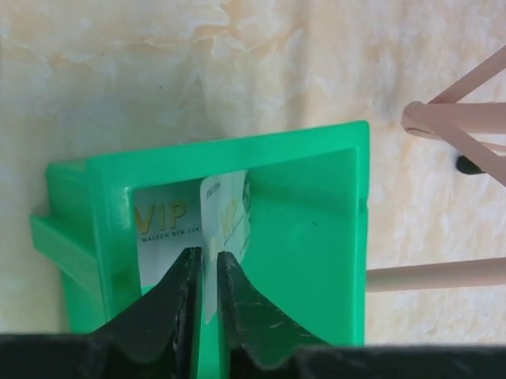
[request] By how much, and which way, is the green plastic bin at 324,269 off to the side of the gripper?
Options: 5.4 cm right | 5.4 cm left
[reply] 5.4 cm right
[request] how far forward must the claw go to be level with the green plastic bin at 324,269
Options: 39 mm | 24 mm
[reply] 24 mm
